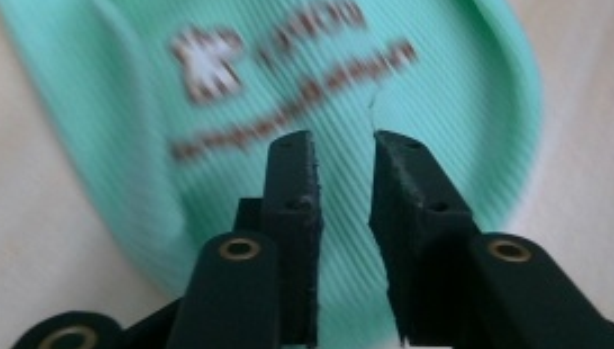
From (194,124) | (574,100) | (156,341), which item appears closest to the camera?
(156,341)

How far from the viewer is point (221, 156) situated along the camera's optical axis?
10.5cm

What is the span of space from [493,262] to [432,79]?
2.81 inches

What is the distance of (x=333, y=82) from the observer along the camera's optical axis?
0.356 feet

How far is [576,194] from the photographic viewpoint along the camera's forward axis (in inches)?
5.86

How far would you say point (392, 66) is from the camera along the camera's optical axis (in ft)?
0.401

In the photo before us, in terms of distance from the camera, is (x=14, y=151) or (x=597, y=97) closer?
(x=14, y=151)

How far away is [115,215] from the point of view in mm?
118

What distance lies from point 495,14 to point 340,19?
0.056 metres

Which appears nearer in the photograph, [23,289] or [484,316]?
[484,316]

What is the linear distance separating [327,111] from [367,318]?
0.149 ft

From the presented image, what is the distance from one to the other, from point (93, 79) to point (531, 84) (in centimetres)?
11.5

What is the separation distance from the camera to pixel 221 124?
0.355 ft

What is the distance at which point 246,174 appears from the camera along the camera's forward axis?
10.4 cm

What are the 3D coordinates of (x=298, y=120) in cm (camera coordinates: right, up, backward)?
(-0.2, 1.2, -11.1)

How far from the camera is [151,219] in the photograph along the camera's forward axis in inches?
3.95

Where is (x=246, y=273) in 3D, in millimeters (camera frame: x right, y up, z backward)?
(-8, -13, -66)

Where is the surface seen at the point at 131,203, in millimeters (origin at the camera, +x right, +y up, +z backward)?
(-37, -6, -104)

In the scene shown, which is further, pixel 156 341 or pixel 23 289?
pixel 23 289

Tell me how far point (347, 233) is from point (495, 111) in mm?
58

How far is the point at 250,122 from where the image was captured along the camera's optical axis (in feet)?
0.359

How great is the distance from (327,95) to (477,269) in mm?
54

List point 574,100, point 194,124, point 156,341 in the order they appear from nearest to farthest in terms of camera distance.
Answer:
point 156,341 < point 194,124 < point 574,100
